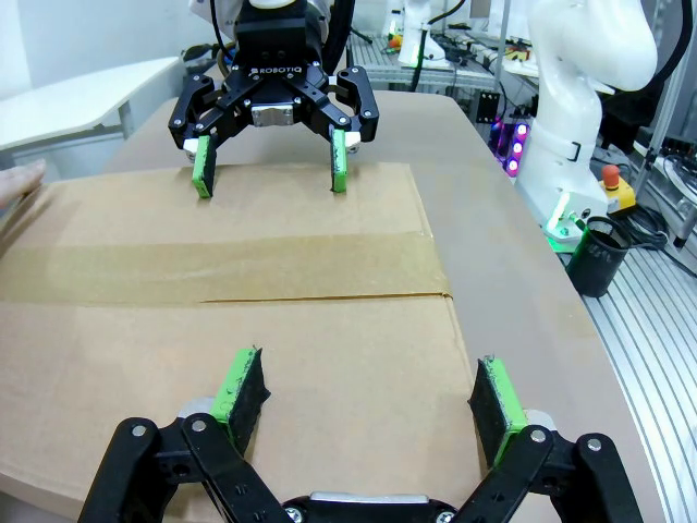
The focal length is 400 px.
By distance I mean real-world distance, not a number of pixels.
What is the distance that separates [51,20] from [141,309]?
6.174 feet

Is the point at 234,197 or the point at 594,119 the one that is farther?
the point at 594,119

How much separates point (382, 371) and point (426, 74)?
57.09 inches

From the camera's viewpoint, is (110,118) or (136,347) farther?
(110,118)

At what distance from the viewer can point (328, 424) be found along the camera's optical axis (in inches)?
5.48

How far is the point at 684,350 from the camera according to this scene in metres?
0.45

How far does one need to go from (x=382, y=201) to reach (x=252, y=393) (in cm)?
16.1

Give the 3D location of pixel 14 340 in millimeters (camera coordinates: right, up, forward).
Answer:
(-180, -39, 156)

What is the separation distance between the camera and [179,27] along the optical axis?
2.28 metres

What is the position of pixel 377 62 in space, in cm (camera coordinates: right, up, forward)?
(11.2, 79.9, 140.3)

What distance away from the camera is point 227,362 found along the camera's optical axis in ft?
0.53

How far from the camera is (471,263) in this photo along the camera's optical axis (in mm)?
371

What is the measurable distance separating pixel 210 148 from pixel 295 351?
0.517 feet

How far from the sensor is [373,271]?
204 mm

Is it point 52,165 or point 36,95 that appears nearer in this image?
point 36,95

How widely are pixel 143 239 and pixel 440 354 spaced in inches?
7.27

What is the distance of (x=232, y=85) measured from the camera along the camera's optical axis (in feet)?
0.86

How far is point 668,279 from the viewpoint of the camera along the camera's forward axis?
56.8cm

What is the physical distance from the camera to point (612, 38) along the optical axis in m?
0.38

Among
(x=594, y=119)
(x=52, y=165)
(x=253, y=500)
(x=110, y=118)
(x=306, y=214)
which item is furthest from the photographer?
(x=52, y=165)

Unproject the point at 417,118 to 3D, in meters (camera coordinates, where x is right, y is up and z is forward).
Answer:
(0.115, 0.250, 0.624)

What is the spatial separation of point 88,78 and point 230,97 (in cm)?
123.1

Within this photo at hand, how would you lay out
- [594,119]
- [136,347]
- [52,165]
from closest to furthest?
[136,347] < [594,119] < [52,165]
